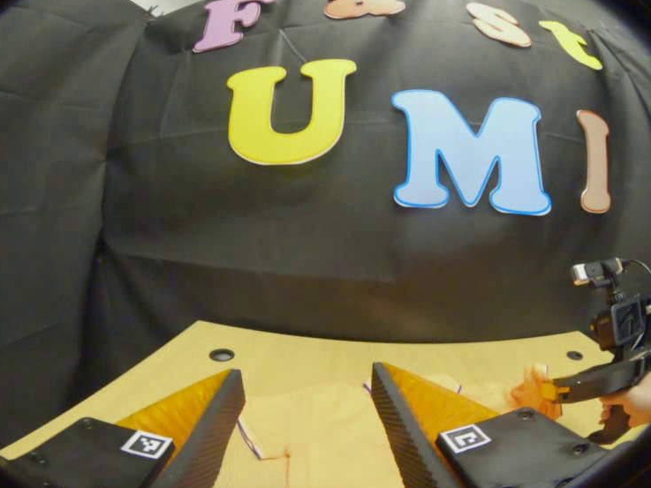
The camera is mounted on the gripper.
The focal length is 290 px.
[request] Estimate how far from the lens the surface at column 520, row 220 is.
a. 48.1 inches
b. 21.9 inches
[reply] b. 21.9 inches
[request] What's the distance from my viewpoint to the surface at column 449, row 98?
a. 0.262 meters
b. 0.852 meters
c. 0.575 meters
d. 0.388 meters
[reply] c. 0.575 meters
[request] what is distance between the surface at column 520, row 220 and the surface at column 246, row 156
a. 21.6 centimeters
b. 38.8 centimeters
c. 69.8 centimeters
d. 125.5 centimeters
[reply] c. 69.8 centimeters
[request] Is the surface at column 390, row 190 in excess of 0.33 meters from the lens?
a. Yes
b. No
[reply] a. Yes
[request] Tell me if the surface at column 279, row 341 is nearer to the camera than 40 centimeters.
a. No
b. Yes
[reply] a. No
